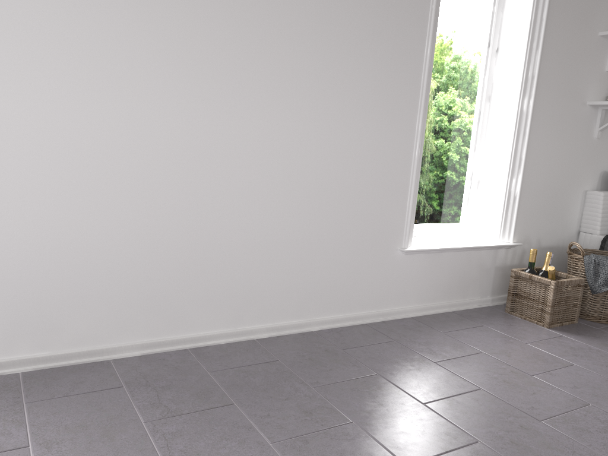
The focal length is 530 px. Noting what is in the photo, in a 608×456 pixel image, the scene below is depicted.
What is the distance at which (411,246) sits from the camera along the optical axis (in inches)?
108

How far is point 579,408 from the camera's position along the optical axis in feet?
6.31

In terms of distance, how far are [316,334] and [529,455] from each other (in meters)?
1.06

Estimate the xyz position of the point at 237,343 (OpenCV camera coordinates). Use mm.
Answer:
(-284, 495, 2255)

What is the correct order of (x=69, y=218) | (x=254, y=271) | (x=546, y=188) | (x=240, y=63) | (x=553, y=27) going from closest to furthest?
(x=69, y=218)
(x=240, y=63)
(x=254, y=271)
(x=553, y=27)
(x=546, y=188)

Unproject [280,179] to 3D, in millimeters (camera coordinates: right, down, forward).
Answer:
(-100, -207, 2256)

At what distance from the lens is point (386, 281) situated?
2679 millimetres

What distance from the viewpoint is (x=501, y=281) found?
3155mm

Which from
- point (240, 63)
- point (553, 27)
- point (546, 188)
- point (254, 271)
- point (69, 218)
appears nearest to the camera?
point (69, 218)

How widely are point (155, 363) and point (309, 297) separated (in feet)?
2.51

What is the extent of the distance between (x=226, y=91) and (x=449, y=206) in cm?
169

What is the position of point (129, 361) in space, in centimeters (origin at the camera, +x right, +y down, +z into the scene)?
(-66, 51, 200)

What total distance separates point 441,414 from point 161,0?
1745 mm

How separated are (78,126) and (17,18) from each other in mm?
371

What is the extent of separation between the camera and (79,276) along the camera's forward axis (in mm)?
1907

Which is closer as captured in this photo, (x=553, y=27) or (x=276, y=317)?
(x=276, y=317)

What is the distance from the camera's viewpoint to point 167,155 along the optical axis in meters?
1.99

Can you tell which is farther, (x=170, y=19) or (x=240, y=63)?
(x=240, y=63)

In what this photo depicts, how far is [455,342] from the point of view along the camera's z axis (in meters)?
2.47

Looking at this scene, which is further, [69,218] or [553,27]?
[553,27]

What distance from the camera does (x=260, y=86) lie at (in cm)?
213

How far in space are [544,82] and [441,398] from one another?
6.64 ft

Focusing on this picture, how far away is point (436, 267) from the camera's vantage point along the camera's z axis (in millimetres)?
2848
